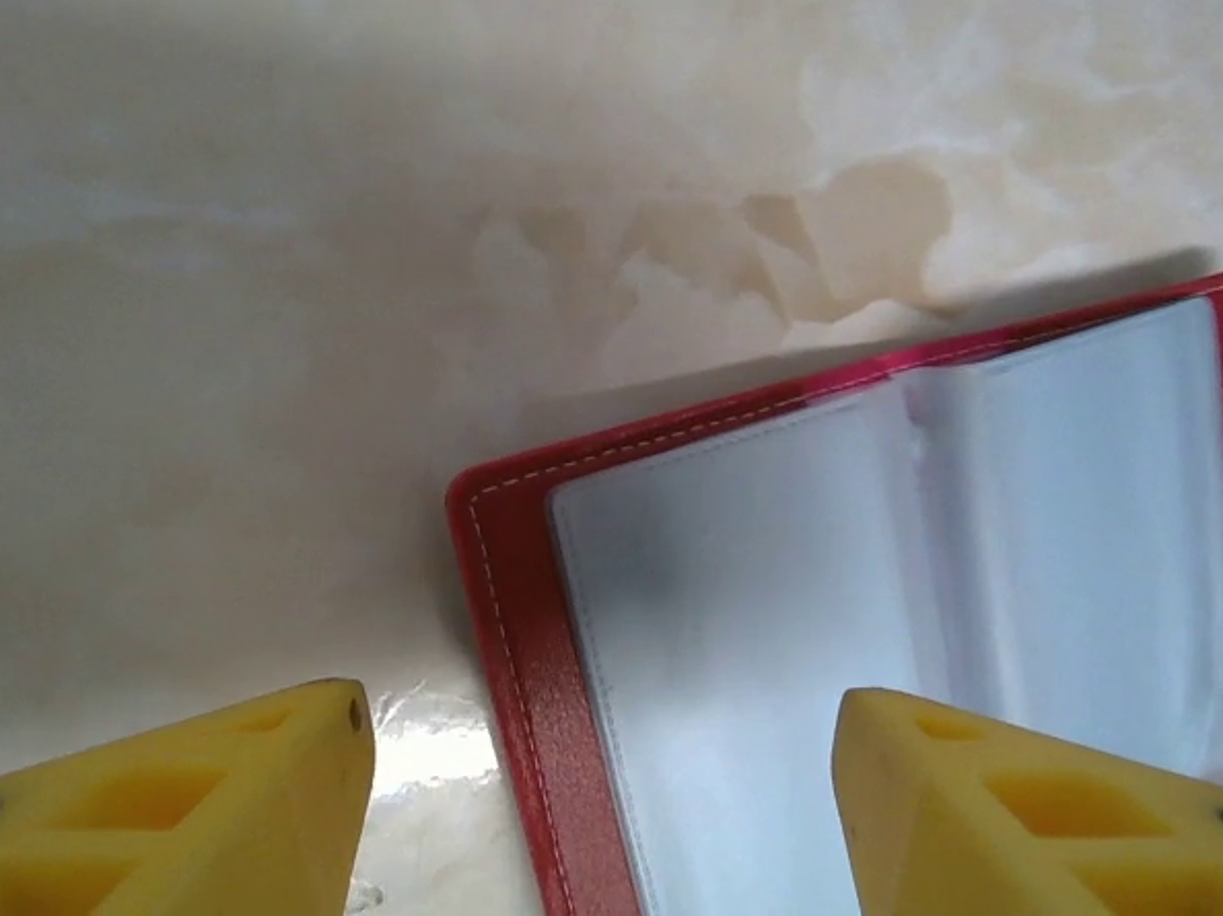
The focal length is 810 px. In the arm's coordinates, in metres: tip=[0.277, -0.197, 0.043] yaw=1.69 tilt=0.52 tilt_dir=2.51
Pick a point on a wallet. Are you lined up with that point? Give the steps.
Wallet: pixel (1003, 523)
Spot straight below the gripper: (537, 646)
Error right in the image ≈ 0.089 m
Error up in the image ≈ 0.012 m
Image right, in the arm's axes = (cos(yaw), sin(yaw)) = (cos(1.69), sin(1.69)) = (-0.119, 0.993)
Image up, in the arm's axes = (-sin(yaw), cos(yaw)) = (-0.993, -0.119)
Move = error right × image right + error up × image up = 0.089 × (-0.119, 0.993) + 0.012 × (-0.993, -0.119) = (-0.023, 0.087) m
New position = tip + move = (0.277, -0.197) + (-0.023, 0.087) = (0.254, -0.110) m
Length of the move = √((-0.023)² + 0.087²) = 0.090 m
Lined up (within 0.02 m)? 0.090 ≥ 0.02, so no
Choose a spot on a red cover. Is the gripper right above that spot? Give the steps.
Red cover: pixel (495, 499)
Spot straight below the gripper: (537, 646)
Error right in the image ≈ -0.006 m
Error up in the image ≈ 0.022 m
Image right, in the arm's axes = (cos(yaw), sin(yaw)) = (cos(1.69), sin(1.69)) = (-0.119, 0.993)
Image up, in the arm's axes = (-sin(yaw), cos(yaw)) = (-0.993, -0.119)
Move = error right × image right + error up × image up = -0.006 × (-0.119, 0.993) + 0.022 × (-0.993, -0.119) = (-0.021, -0.009) m
New position = tip + move = (0.277, -0.197) + (-0.021, -0.009) = (0.256, -0.206) m
Length of the move = √((-0.021)² + (-0.009)²) = 0.023 m
Lined up (within 0.02 m)? 0.023 ≥ 0.02, so no
